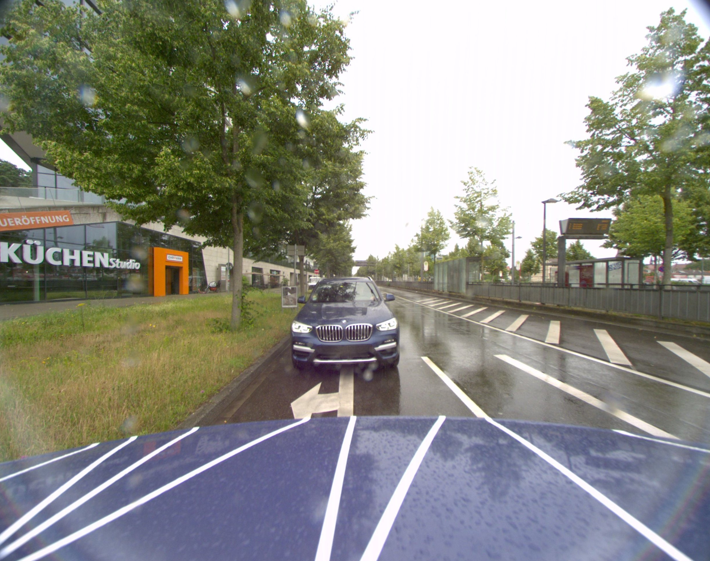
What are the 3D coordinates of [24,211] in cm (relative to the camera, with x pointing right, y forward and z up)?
(-1661, 1317, 345)

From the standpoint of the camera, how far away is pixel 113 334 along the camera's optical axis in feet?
21.8

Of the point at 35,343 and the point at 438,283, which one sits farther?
the point at 438,283

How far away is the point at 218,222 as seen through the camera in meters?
6.73

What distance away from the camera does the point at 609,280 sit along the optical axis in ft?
69.3

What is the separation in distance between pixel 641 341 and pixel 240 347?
983 cm

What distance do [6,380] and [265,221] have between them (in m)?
6.24

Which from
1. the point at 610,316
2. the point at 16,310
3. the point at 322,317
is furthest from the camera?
the point at 16,310

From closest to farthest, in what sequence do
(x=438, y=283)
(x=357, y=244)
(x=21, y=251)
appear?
1. (x=21, y=251)
2. (x=438, y=283)
3. (x=357, y=244)

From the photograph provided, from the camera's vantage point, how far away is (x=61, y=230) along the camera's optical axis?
47.5 ft

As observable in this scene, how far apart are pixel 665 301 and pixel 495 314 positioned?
565 cm

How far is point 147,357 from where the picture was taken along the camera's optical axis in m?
4.79

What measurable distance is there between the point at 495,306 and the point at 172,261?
83.1 feet

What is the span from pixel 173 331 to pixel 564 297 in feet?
44.5

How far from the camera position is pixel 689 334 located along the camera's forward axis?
6.22 m

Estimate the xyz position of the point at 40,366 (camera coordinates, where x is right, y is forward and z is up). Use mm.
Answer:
(-5357, 4425, -1470)

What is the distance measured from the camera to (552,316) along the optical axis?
10.0 m

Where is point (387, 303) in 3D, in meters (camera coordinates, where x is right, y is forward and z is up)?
(0.69, 5.59, -0.49)

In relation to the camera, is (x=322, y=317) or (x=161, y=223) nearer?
(x=322, y=317)

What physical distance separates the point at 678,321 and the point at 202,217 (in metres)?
12.5

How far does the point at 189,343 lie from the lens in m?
5.77

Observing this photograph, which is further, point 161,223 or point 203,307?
point 203,307

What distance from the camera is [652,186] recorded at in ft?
21.4
